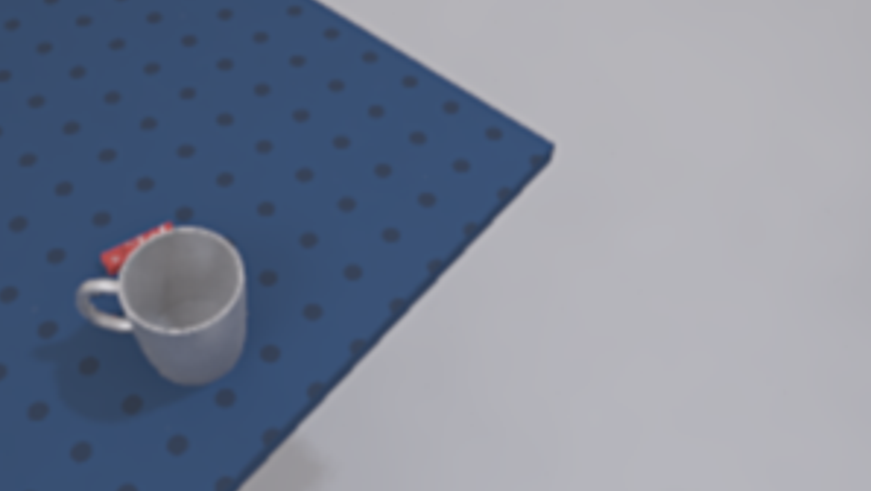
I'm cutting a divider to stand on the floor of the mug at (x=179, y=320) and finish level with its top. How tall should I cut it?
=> 0.091 m.
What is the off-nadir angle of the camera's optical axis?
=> 34°.
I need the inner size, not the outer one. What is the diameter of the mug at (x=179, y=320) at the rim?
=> 0.087 m.
